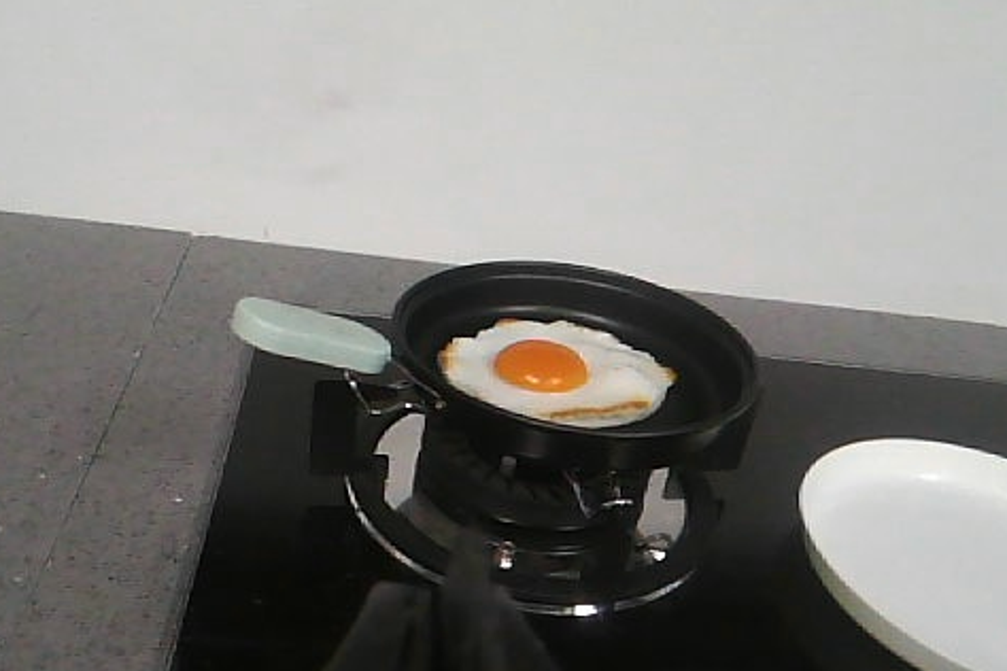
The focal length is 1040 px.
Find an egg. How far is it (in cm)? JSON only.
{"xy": [559, 372], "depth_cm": 45.6}
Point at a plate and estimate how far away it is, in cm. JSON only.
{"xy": [969, 559], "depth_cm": 50.5}
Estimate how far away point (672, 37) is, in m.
0.65
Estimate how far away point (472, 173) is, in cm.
69.8
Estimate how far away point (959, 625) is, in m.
0.46
